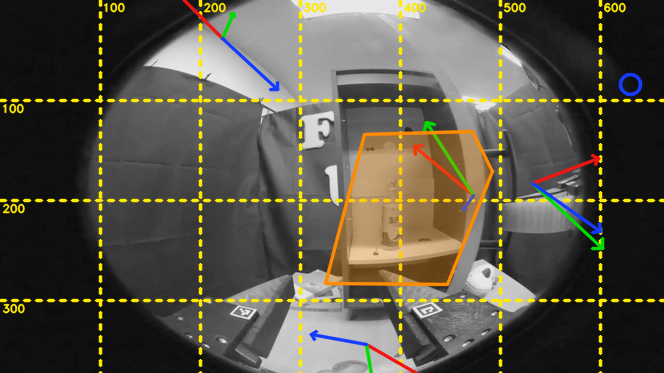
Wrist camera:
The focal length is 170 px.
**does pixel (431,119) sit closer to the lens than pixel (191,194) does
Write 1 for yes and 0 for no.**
1

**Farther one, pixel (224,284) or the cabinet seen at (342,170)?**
pixel (224,284)

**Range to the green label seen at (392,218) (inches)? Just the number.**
19.1

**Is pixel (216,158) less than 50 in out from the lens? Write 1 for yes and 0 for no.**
1

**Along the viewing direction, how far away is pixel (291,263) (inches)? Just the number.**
43.9

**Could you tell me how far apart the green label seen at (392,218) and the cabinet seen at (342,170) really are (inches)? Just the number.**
9.1

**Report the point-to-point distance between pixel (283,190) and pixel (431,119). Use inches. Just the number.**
41.9

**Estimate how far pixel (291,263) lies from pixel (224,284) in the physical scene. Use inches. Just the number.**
21.4

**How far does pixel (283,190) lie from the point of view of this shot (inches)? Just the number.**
46.3

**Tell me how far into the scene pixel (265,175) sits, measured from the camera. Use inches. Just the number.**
47.4

